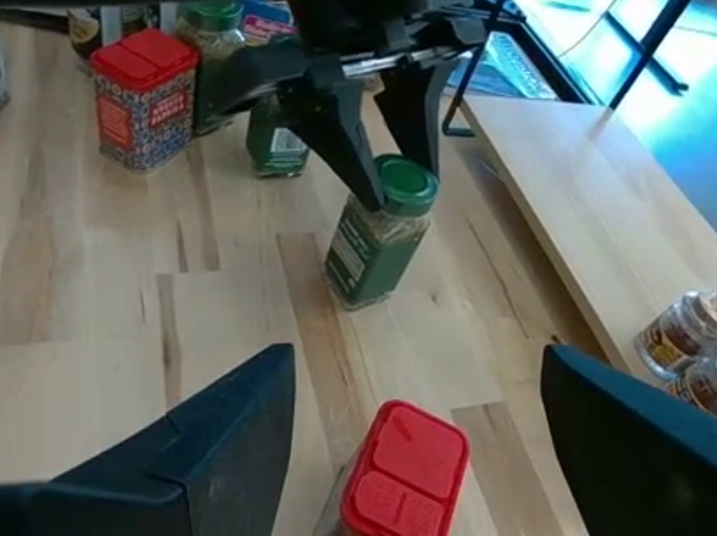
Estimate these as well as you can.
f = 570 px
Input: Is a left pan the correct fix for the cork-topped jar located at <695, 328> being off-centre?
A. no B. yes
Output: A.
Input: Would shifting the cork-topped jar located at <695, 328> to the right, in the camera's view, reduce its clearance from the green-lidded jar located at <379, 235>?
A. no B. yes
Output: A.
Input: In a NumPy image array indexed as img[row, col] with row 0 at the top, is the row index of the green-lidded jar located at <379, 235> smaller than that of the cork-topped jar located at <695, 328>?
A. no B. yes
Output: B.
